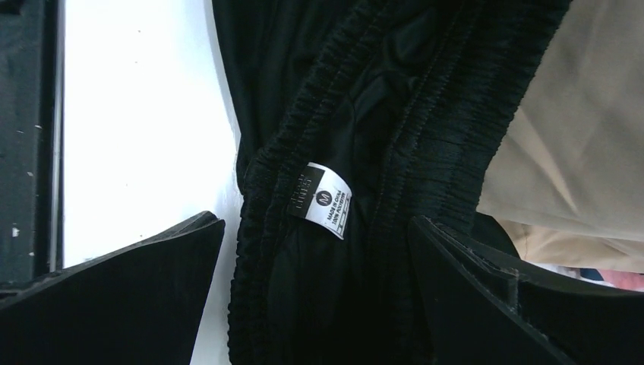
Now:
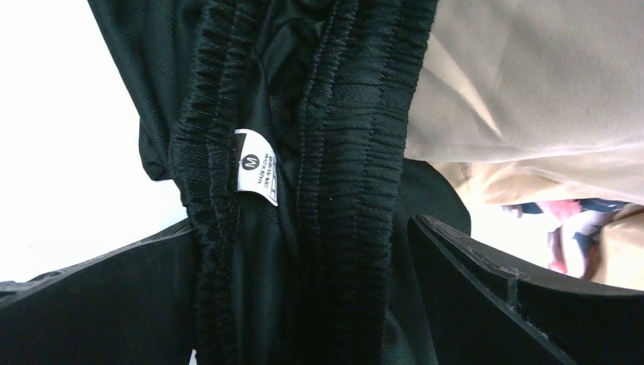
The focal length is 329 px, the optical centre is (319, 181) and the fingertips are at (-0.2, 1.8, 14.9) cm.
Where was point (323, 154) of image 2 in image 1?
[400, 197]
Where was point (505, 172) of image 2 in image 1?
[568, 235]
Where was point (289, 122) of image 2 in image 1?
[370, 160]
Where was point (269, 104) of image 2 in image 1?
[356, 143]
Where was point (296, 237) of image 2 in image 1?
[362, 266]
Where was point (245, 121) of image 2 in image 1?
[326, 160]
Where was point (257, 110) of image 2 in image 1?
[340, 153]
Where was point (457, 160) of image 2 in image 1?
[527, 222]
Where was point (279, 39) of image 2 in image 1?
[372, 87]
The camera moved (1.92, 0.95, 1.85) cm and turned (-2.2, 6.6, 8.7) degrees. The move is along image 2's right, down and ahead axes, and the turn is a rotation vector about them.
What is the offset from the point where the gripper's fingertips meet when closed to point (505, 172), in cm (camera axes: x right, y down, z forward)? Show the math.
Same point in image 1: (568, 235)
Lens distortion: small
With the camera's turn undone = (568, 235) rotated by (2.2, -6.6, -8.7) degrees = (516, 186)
Disparity in y = 186 - 172 = 14 px
Pixels from centre = 186 - 181 = 5 px
Depth = (focal length * move down - pixels from centre * move ahead) / disparity = (329 * 0.95 - 5 * 1.85) / 14 = (312.55 - 9.25) / 14 = 303.3 / 14 = 21.7 cm
Right of the camera ~ 12.4 cm
Down from the camera ~ -0.5 cm
Offset = (right, down, depth) - fingertips = (12.4, -0.5, 21.7) - (-0.2, 1.8, 14.9) = (12.6, -2.3, 6.8) cm
Between the fingers? no
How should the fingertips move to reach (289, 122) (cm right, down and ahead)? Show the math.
Same point in image 1: (370, 160)
Lens distortion: small
With the camera's turn undone = (370, 160) rotated by (2.2, -6.6, -8.7) degrees = (327, 143)
Disparity in x = 327 - 289 = 38 px
Pixels from centre = 327 - 319 = 8 px
Depth = (focal length * move right - pixels from centre * move ahead) / disparity = (329 * 1.92 - 8 * 1.85) / 38 = (631.68 - 14.8) / 38 = 616.88 / 38 = 16.2 cm
Right of the camera = (x - centre x) * depth / focal length = (289 - 319) * 16.2 / 329 = -1.5 cm
Down from the camera = (y - centre y) * depth / focal length = (122 - 181) * 16.2 / 329 = -2.9 cm
Offset = (right, down, depth) - fingertips = (-1.5, -2.9, 16.2) - (-0.2, 1.8, 14.9) = (-1.3, -4.7, 1.3) cm
Between the fingers? no
